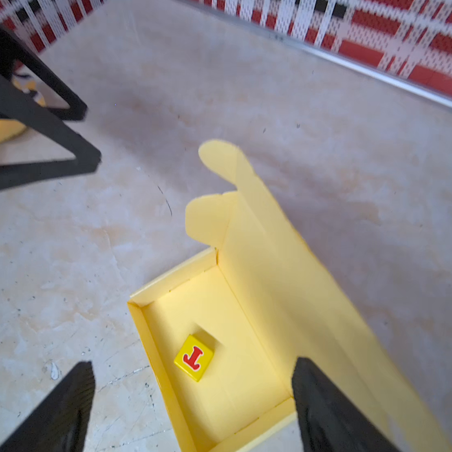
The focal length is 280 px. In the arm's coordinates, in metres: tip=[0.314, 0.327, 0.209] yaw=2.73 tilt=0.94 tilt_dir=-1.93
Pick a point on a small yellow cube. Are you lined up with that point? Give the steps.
Small yellow cube: pixel (194, 356)
Spot straight below the gripper: (201, 373)
Error right in the image: about -0.007 m
Error up in the image: about 0.014 m
Image right, in the arm's axes = (cos(yaw), sin(yaw)) = (cos(2.73), sin(2.73)) = (-0.916, 0.400)
Image up, in the arm's axes = (-sin(yaw), cos(yaw)) = (-0.400, -0.916)
Move = error right * image right + error up * image up = -0.007 * (-0.916, 0.400) + 0.014 * (-0.400, -0.916) = (0.001, -0.016) m
Target = tip + move = (0.314, 0.327) + (0.001, -0.016) = (0.315, 0.311) m
Distance to move = sqrt(0.001^2 + (-0.016)^2) = 0.016 m
Lined up (within 0.02 m)? 0.016 < 0.02, so yes
